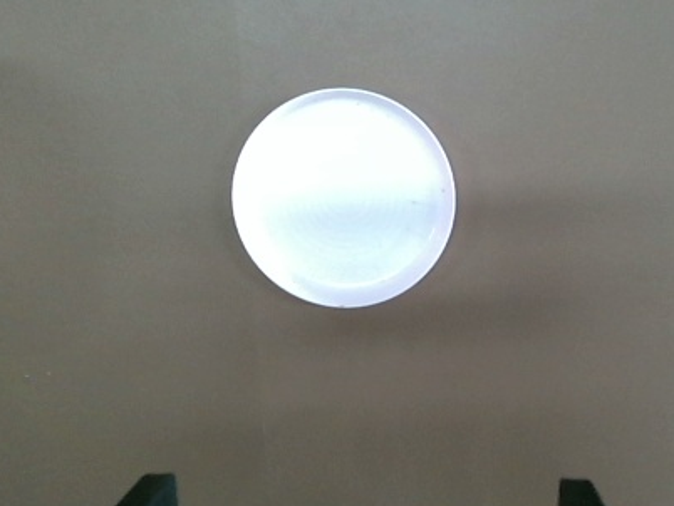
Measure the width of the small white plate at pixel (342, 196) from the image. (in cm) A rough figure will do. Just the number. 19
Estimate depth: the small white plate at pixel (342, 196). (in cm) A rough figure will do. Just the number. 55
